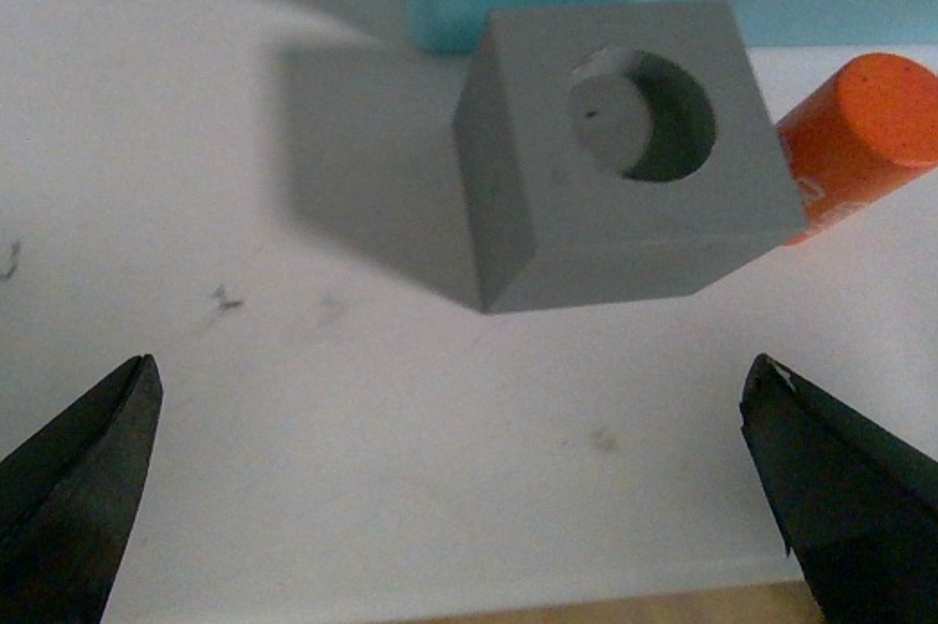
Please report the left/right offset of the orange cylinder near <870, 130> from the gripper. Reply in plain English.
Close to 0.16 metres right.
Please estimate how far the orange cylinder near <870, 130> lies ahead of the gripper tips along its pointing axis. Reply in plain English.
0.14 metres ahead.
